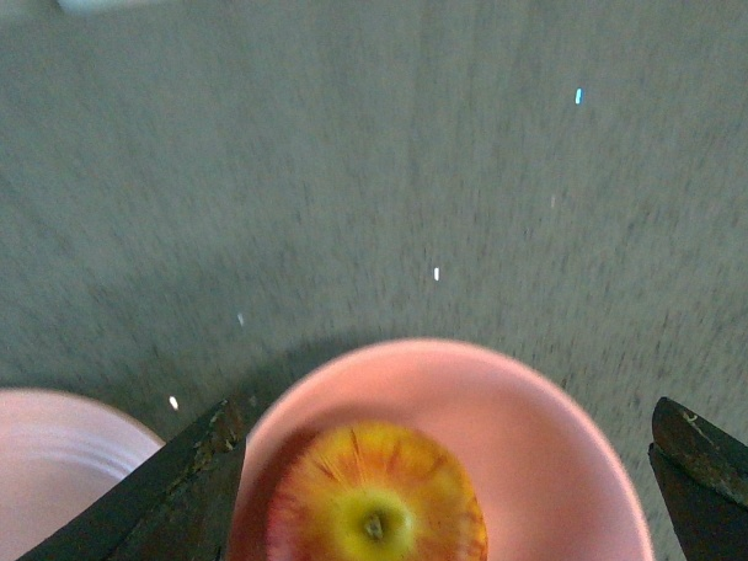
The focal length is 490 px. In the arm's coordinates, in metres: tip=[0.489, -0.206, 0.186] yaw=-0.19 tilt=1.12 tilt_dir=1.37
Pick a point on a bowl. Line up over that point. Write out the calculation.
Bowl: pixel (555, 455)
Spot straight below the gripper: (413, 474)
Error right in the picture ≈ 0.053 m
Error up in the picture ≈ 0.012 m
Picture right, in the arm's axes = (cos(yaw), sin(yaw)) = (cos(-0.19), sin(-0.19)) = (0.982, -0.189)
Picture up, in the arm's axes = (-sin(yaw), cos(yaw)) = (0.189, 0.982)
Move = error right × picture right + error up × picture up = 0.053 × (0.982, -0.189) + 0.012 × (0.189, 0.982) = (0.054, 0.002) m
Goal = tip + move = (0.489, -0.206) + (0.054, 0.002) = (0.543, -0.204) m
Length of the move = √(0.054² + 0.002²) = 0.054 m
Lined up to begin with (within 0.02 m)? 0.054 ≥ 0.02, so no
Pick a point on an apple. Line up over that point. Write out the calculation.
Apple: pixel (377, 523)
Spot straight below the gripper: (413, 474)
Error right in the picture ≈ -0.010 m
Error up in the picture ≈ -0.014 m
Picture right, in the arm's axes = (cos(yaw), sin(yaw)) = (cos(-0.19), sin(-0.19)) = (0.982, -0.189)
Picture up, in the arm's axes = (-sin(yaw), cos(yaw)) = (0.189, 0.982)
Move = error right × picture right + error up × picture up = -0.010 × (0.982, -0.189) + (-0.014) × (0.189, 0.982) = (-0.012, -0.012) m
Goal = tip + move = (0.489, -0.206) + (-0.012, -0.012) = (0.477, -0.218) m
Length of the move = √((-0.012)² + (-0.012)²) = 0.017 m
Lined up to begin with (within 0.02 m)? 0.017 < 0.02, so yes
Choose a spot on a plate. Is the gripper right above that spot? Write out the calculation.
Plate: pixel (48, 463)
Spot straight below the gripper: (413, 474)
Error right in the picture ≈ -0.139 m
Error up in the picture ≈ 0.014 m
Picture right, in the arm's axes = (cos(yaw), sin(yaw)) = (cos(-0.19), sin(-0.19)) = (0.982, -0.189)
Picture up, in the arm's axes = (-sin(yaw), cos(yaw)) = (0.189, 0.982)
Move = error right × picture right + error up × picture up = -0.139 × (0.982, -0.189) + 0.014 × (0.189, 0.982) = (-0.134, 0.040) m
Goal = tip + move = (0.489, -0.206) + (-0.134, 0.040) = (0.355, -0.166) m
Length of the move = √((-0.134)² + 0.040²) = 0.140 m
Lined up (within 0.02 m)? 0.140 ≥ 0.02, so no
